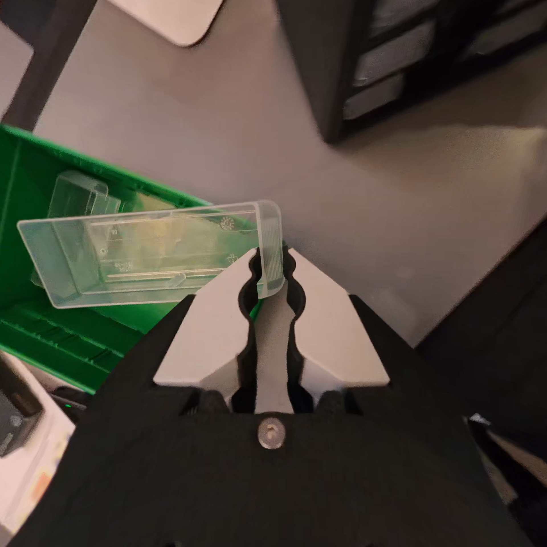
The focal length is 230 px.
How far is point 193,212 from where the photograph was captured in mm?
149

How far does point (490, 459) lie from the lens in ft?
1.300

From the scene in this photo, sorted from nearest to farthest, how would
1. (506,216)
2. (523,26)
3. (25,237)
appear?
(25,237)
(523,26)
(506,216)

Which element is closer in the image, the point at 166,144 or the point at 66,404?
the point at 166,144

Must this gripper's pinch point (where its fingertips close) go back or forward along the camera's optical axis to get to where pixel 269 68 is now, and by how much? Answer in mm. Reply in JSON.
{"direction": "forward", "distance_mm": 116}

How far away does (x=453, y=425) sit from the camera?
5.4cm

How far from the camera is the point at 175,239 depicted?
15.7 cm

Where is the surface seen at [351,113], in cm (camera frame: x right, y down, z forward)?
(7.4, -15.1, 21.7)

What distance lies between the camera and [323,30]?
15.3 cm

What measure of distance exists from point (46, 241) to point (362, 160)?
293 millimetres

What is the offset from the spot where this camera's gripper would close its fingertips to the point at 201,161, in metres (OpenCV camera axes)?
(-0.091, -0.126, 0.138)

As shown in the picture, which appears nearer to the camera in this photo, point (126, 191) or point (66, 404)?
point (126, 191)

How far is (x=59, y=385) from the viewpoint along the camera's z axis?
348 mm

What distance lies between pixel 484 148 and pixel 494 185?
0.041m

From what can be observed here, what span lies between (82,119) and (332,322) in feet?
1.363

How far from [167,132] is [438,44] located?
286 millimetres

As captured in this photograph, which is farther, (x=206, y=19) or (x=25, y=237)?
(x=206, y=19)

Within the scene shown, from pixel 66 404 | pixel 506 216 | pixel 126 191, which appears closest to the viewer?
pixel 506 216

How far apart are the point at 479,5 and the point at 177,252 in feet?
0.888

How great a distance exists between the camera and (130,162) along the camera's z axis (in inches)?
11.87

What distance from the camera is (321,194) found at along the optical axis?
276mm

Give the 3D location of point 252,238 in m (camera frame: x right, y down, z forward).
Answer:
(-0.015, -0.024, 0.161)

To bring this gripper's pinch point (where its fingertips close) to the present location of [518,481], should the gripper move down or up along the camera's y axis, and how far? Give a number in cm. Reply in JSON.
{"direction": "down", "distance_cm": 32.3}

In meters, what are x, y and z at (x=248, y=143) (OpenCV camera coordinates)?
(-0.031, -0.159, 0.280)

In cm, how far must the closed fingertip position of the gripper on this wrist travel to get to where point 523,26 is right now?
28.7

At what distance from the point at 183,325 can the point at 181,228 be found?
0.308 ft

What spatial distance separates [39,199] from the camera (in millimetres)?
271
